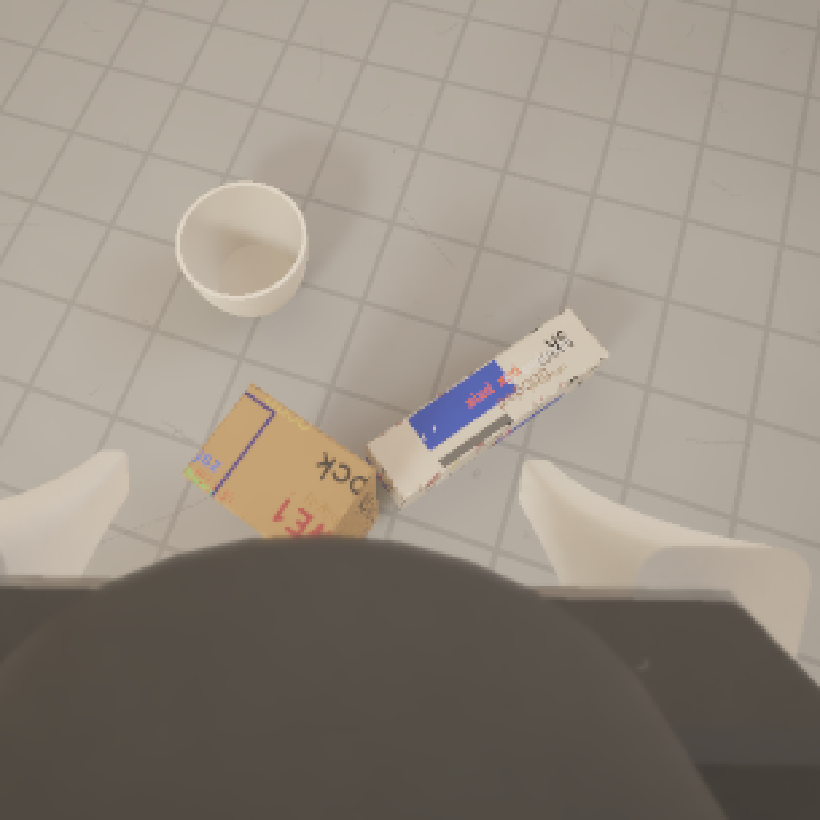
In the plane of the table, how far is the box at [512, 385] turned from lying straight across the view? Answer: approx. 36°
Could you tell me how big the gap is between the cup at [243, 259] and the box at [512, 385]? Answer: approx. 73mm
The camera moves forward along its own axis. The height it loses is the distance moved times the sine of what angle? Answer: approx. 75°
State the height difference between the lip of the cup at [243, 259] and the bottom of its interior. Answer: approx. 39mm
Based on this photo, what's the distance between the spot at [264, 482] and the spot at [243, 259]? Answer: approx. 174mm
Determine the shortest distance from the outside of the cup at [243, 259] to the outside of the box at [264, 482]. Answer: approx. 62mm
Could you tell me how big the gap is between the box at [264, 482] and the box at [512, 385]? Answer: approx. 10mm
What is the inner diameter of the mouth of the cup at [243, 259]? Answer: approx. 53mm
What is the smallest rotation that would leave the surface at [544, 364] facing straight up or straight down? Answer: approx. 0°
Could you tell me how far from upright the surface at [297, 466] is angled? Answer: approx. 90°
